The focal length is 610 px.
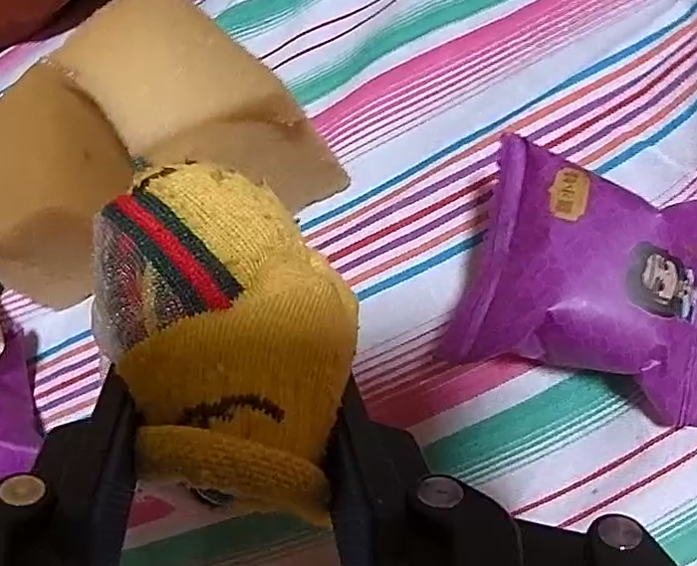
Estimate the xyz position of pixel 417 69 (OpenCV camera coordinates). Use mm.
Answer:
(25, -70, 196)

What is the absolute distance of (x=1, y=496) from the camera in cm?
7.1

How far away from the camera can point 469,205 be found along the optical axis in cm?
17.3

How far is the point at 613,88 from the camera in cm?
16.9

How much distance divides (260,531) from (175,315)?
82 mm

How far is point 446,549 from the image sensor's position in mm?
76

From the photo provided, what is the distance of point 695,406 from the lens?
11.6 centimetres

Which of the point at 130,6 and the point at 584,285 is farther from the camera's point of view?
the point at 130,6

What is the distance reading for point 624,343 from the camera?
12.1 cm

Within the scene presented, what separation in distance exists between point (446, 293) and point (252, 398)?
0.08 metres

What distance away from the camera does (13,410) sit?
0.550ft

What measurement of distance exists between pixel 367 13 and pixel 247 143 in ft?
0.30

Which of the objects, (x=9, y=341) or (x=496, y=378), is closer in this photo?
(x=496, y=378)

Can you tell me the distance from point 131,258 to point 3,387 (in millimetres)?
104

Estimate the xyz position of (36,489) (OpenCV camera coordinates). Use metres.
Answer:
(-0.041, 0.030, 0.073)

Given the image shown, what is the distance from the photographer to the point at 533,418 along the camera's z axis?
0.475 feet

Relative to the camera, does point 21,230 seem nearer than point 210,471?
No

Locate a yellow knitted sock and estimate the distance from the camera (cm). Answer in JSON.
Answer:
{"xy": [230, 314], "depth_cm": 9.9}
